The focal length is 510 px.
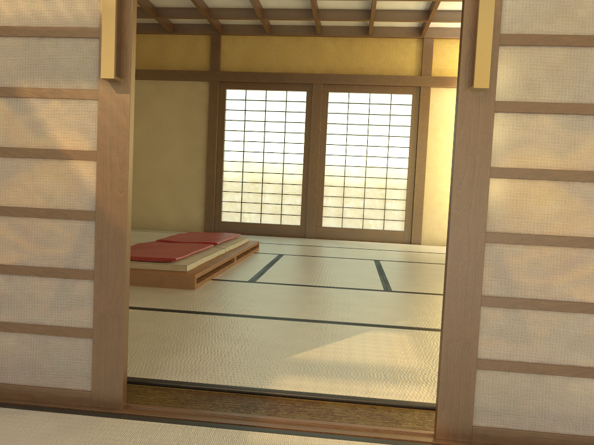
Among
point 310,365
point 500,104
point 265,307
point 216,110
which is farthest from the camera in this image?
point 216,110

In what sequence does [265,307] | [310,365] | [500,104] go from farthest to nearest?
1. [265,307]
2. [310,365]
3. [500,104]

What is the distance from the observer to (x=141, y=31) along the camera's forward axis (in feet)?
24.8

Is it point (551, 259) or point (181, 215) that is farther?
point (181, 215)

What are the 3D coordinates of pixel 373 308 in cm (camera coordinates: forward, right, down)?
(311, 46, 52)

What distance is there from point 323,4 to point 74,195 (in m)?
5.66

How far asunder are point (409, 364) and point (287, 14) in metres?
5.64

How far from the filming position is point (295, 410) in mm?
1643

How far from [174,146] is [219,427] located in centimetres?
662

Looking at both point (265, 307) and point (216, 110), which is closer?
point (265, 307)

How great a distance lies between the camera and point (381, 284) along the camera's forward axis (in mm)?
3930

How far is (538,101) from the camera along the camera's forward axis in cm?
140

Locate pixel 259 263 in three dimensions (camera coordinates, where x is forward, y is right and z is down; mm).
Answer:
(4753, -346, 378)

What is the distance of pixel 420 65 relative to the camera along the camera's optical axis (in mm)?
7237

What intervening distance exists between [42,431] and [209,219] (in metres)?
6.28

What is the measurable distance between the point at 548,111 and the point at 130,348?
69.9 inches

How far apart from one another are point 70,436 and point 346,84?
6554 mm

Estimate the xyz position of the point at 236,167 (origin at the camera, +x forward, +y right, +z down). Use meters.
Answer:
(7.60, -0.89, -0.81)

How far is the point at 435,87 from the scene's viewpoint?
23.6 ft

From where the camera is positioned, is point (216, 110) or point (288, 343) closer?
point (288, 343)

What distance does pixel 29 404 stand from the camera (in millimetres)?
1577

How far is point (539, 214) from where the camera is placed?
142 cm

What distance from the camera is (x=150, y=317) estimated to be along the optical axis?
2652mm
